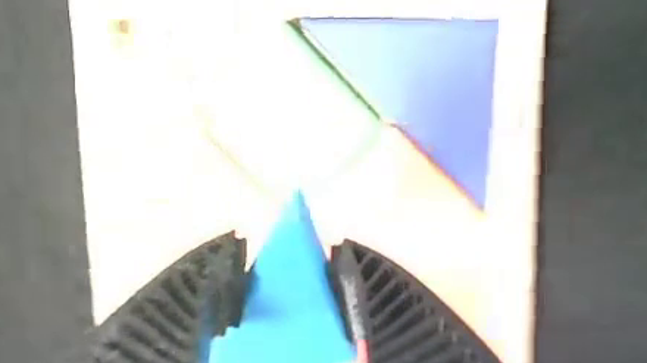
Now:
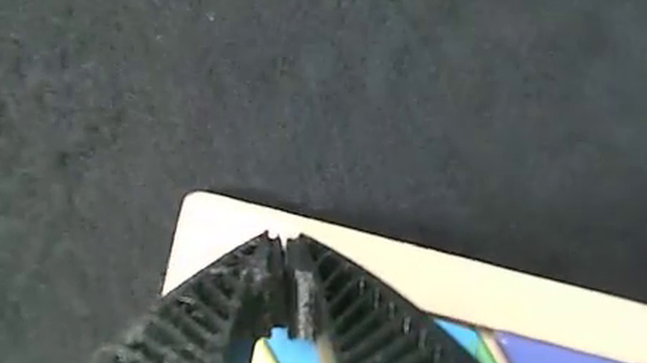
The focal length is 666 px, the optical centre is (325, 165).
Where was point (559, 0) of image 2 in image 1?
out of view
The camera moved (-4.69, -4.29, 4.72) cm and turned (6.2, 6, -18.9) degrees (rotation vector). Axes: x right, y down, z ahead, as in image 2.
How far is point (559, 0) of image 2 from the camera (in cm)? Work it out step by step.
Match in image 1: out of view, so can't triangulate
Depth by eye ≈ 13.3 cm
